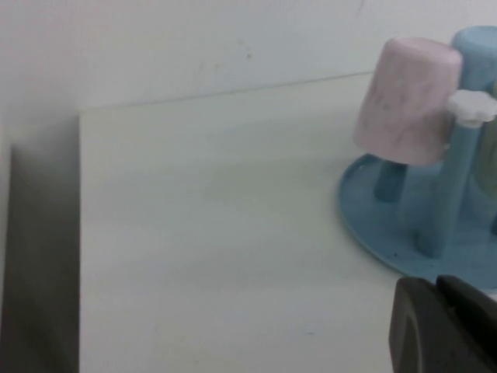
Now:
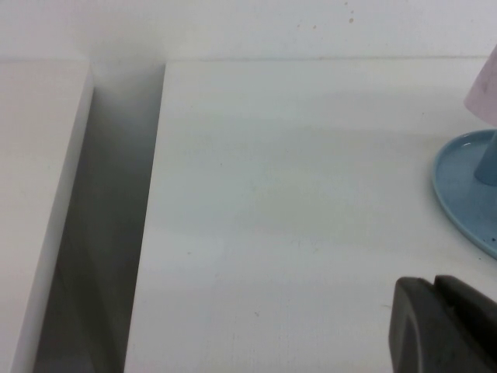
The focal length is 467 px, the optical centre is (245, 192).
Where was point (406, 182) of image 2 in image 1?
[317, 209]
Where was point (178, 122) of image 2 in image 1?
[99, 178]
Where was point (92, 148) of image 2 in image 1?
[17, 205]
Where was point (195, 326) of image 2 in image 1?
out of view
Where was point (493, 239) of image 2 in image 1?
[395, 254]
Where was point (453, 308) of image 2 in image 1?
on the gripper
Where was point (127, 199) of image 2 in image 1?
[62, 247]
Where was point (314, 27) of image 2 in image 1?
[219, 65]
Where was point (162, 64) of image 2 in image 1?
[76, 116]
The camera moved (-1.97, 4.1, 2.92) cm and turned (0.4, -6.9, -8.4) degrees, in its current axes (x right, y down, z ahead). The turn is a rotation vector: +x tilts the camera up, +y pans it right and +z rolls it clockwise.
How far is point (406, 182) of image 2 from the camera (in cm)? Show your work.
In image 1: (317, 209)
Lens distortion: small
With the camera's turn undone = (317, 209) rotated by (-0.4, 6.9, 8.4) degrees = (372, 228)
Disparity in y = 228 − 182 = 46 px
Pixels from centre = 228 − 192 = 36 px
Depth = (focal length × move down − pixels from centre × move ahead) / disparity = (467 × 4.1 − 36 × 2.92) / 46 = (1914.7 − 105.12) / 46 = 1809.58 / 46 = 39.3 cm
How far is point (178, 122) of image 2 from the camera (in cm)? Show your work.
In image 1: (99, 178)
Lens distortion: small
With the camera's turn undone = (99, 178) rotated by (-0.4, 6.9, 8.4) degrees = (162, 165)
Disparity in y = 165 − 122 = 43 px
Pixels from centre = 165 − 192 = -27 px
Depth = (focal length × move down − pixels from centre × move ahead) / disparity = (467 × 4.1 − (-27) × 2.92) / 43 = (1914.7 − (-78.84)) / 43 = 1993.54 / 43 = 46.4 cm
